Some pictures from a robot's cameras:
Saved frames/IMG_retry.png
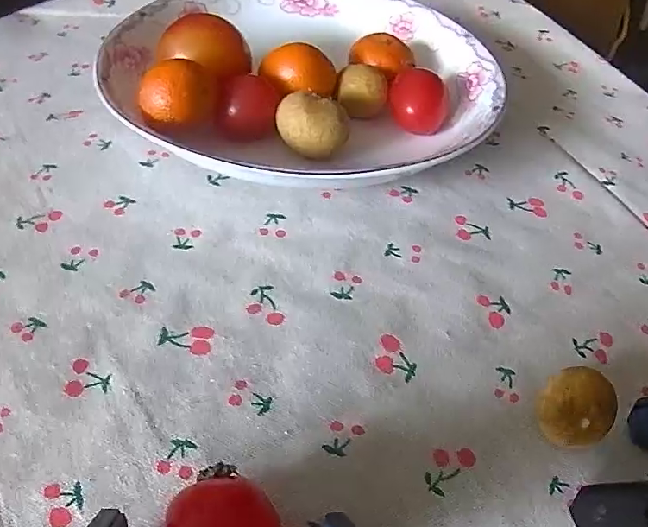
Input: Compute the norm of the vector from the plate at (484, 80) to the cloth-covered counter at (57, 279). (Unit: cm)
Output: 20.3 centimeters
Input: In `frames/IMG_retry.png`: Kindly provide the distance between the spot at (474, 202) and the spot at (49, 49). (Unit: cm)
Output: 24.9 centimeters
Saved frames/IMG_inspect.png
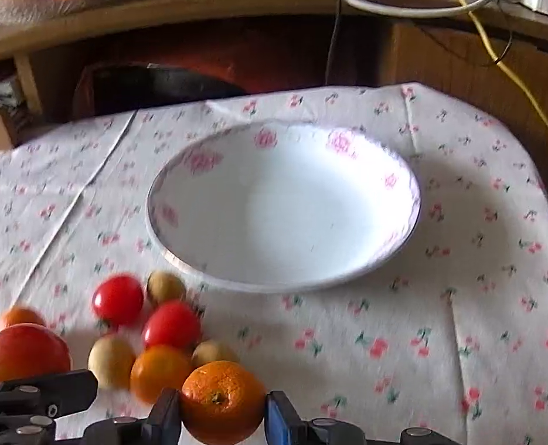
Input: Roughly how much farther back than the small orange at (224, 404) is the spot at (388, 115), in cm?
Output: 26.9 centimeters
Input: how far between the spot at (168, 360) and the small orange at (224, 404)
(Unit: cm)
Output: 7.9 centimeters
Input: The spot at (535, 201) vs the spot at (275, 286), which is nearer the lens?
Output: the spot at (275, 286)
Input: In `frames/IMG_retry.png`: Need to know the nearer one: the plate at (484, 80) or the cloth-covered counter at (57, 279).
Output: the cloth-covered counter
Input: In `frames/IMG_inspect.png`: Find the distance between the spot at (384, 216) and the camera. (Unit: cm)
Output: 28.8 centimeters
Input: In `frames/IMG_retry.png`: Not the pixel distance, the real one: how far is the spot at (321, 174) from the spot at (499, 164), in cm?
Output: 11.2 centimeters
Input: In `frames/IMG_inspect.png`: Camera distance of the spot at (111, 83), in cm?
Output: 49.2 centimeters
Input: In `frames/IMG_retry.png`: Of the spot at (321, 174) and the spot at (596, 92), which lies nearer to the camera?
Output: the spot at (321, 174)
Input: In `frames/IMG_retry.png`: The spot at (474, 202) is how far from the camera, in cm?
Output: 27.0 centimeters
